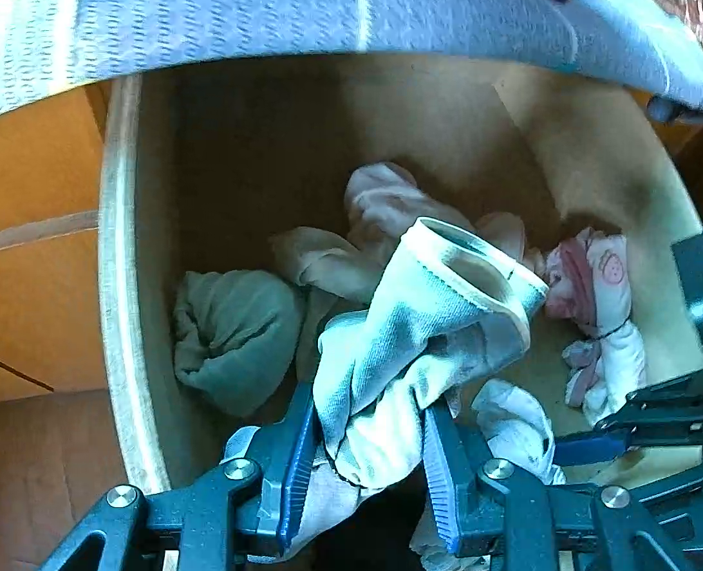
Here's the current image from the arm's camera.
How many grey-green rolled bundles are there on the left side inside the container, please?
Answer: One
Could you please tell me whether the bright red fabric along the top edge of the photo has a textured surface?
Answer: It's textured, but blue, not red.
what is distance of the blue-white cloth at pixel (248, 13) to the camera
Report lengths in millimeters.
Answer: It's 91 mm away.
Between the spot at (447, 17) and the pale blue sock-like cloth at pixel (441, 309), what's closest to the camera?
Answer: The pale blue sock-like cloth at pixel (441, 309) is closer to the camera.
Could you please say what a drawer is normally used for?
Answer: A drawer is normally used for storing things such as clothes.
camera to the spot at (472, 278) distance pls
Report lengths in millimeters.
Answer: That's 89 mm.
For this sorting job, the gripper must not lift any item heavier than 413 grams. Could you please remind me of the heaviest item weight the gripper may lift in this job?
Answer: The gripper may lift items of up to 413 grams.
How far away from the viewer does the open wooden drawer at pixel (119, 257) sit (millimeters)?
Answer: Approximately 91 mm.
